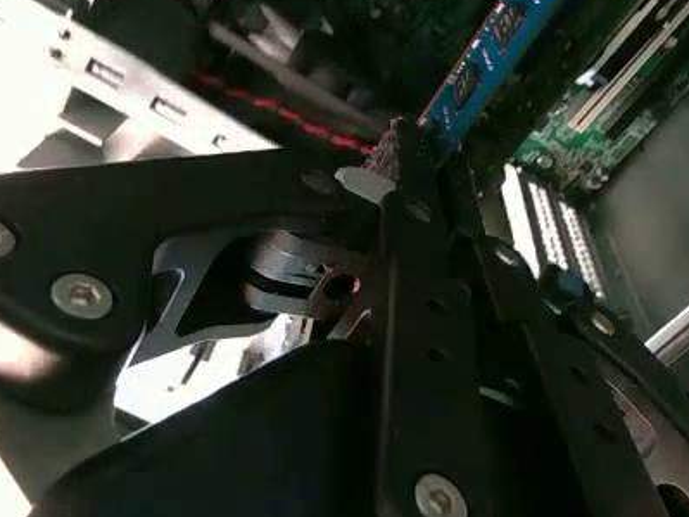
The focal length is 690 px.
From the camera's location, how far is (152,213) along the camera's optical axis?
0.092 metres

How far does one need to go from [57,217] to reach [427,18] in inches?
11.60

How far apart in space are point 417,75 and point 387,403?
0.253 metres

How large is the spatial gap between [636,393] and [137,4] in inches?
8.68

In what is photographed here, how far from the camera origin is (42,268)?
0.250ft

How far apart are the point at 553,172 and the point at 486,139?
0.222ft

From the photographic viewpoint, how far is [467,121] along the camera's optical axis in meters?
0.154

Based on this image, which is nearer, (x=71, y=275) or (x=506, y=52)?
(x=71, y=275)

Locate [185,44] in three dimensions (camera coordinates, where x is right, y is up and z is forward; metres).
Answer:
(-0.055, 0.074, 0.234)

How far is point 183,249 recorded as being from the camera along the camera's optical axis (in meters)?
0.093

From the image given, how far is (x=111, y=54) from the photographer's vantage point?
0.682ft

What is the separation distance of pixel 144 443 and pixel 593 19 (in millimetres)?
285

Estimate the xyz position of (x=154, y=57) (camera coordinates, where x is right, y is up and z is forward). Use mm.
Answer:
(-61, 64, 217)

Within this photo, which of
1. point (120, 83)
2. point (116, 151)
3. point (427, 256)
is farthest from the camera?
point (116, 151)

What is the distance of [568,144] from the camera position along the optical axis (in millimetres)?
373

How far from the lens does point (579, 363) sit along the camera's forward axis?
0.097 metres

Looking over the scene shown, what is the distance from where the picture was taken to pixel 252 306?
11.3cm

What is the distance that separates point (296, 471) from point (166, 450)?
0.013 metres

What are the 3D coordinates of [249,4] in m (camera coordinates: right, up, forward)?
(-0.037, 0.100, 0.265)

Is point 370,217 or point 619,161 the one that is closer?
point 370,217

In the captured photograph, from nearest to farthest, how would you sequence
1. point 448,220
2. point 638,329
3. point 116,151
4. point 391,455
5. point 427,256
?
point 391,455 → point 427,256 → point 448,220 → point 638,329 → point 116,151

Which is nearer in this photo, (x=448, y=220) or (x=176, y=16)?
(x=448, y=220)

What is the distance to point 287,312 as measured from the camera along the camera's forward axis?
0.374ft
